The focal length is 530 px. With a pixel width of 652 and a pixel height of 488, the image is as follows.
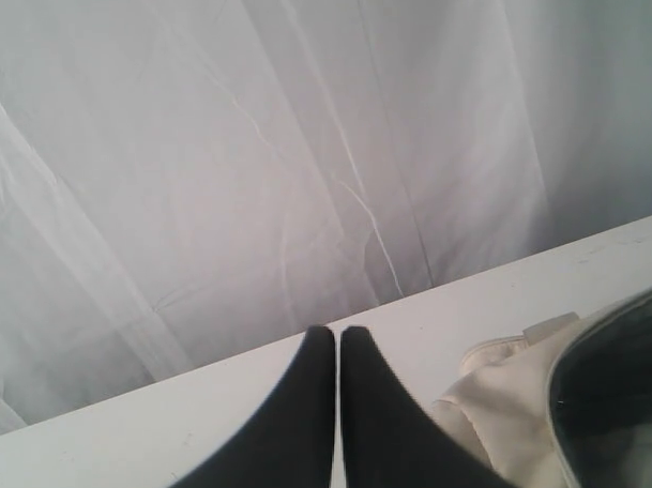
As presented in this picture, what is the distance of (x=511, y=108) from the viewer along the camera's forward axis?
0.628 metres

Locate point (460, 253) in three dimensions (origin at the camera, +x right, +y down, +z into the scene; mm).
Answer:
(187, 12, 730)

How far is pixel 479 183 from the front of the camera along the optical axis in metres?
0.678

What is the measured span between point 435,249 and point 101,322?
46.0 centimetres

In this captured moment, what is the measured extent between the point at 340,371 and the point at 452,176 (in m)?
0.604

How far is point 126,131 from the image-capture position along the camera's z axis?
0.591m

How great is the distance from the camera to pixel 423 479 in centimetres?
6.5

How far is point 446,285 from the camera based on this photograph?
0.662 meters

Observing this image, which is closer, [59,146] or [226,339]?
[59,146]

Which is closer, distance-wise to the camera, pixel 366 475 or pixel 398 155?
pixel 366 475

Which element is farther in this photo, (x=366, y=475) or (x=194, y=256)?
(x=194, y=256)

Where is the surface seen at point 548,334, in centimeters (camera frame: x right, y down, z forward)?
(13.5, 5.4, 32.2)

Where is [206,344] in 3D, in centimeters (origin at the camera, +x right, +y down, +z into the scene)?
(-16.9, 14.1, 75.3)

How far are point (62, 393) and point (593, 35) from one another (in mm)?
827

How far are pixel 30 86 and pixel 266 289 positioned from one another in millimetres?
362

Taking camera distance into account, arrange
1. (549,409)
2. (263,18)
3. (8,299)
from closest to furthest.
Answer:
(549,409) < (263,18) < (8,299)

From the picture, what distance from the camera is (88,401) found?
2.548ft

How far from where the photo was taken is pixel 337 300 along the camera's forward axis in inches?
29.27

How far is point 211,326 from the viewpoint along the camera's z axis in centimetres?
74.0

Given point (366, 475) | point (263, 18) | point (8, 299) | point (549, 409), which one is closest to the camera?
point (366, 475)

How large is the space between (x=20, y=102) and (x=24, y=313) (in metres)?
0.280

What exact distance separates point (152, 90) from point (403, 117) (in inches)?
11.25

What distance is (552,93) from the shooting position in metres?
0.621
